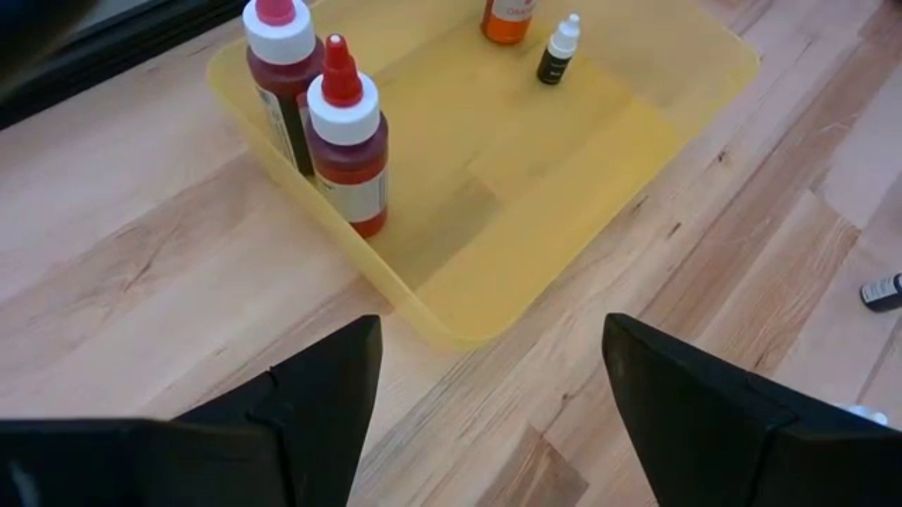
Input: Pulled directly away from the camera, would the tiny dark food coloring bottle at [878, 290] lead the way ahead of the red bottle at [286, 51]?
Output: Yes.
Input: Suppose the small dark dropper bottle at [561, 44] leans over sideways onto the tiny dark food coloring bottle at [878, 290]. Which side of the small dark dropper bottle at [561, 44] should be propped, left or right, camera's view?
Output: Right.
Input: To give the small dark dropper bottle at [561, 44] more sideways clearance from the tiny dark food coloring bottle at [878, 290], which way should the small dark dropper bottle at [561, 44] be slid in the image, right or left?
Output: Left.
Input: When rendering a z-buffer whose values increase with distance from the camera, which has the larger value, the tiny dark food coloring bottle at [878, 290] or the red-capped bottle at [348, 126]?
Output: The tiny dark food coloring bottle.
